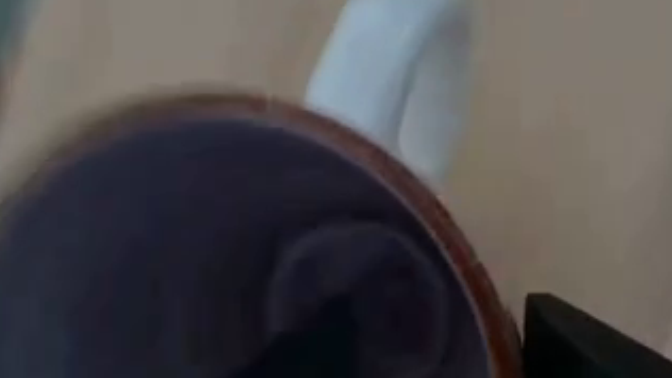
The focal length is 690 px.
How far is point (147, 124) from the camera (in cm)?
9.2
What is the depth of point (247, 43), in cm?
19.9
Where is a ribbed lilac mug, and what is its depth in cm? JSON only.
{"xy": [122, 300], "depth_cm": 11.8}
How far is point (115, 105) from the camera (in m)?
0.207
